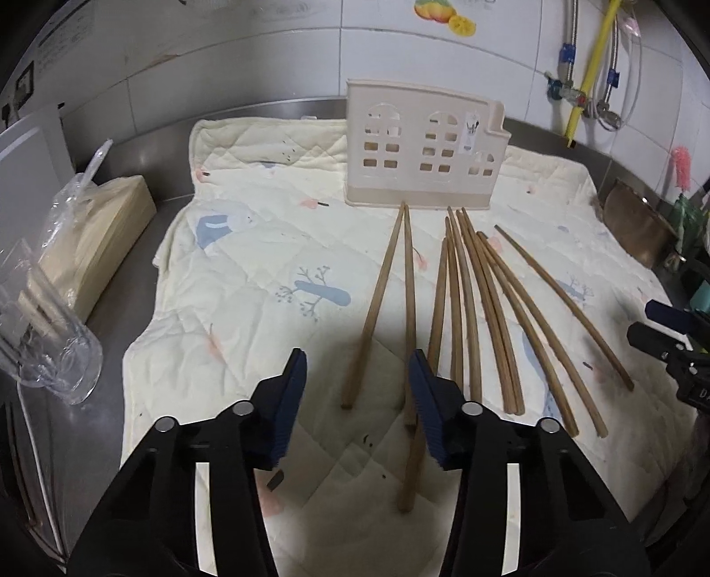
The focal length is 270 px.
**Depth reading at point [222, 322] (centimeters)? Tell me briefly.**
The camera sees point [222, 322] at a depth of 18.6 cm.

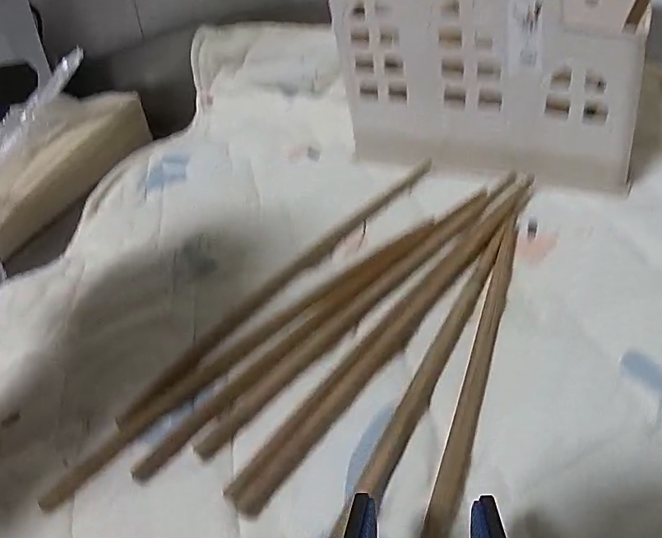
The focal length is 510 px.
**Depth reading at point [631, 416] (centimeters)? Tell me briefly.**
The camera sees point [631, 416] at a depth of 15.3 cm.

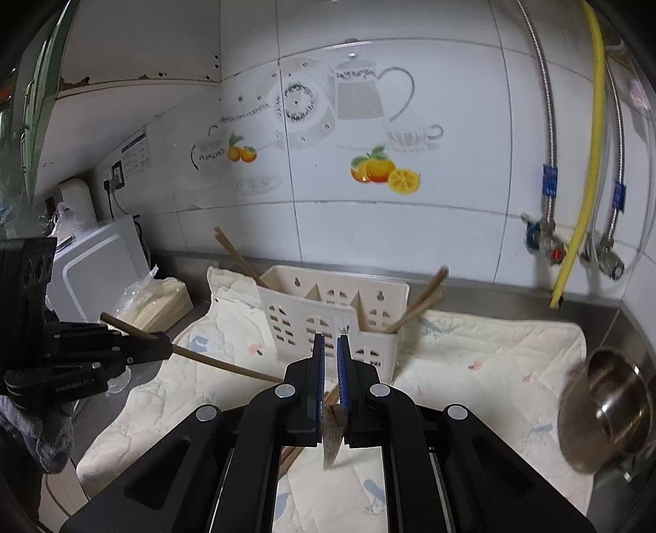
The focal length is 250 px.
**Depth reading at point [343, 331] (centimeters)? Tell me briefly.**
The camera sees point [343, 331] at a depth of 29.2 cm.

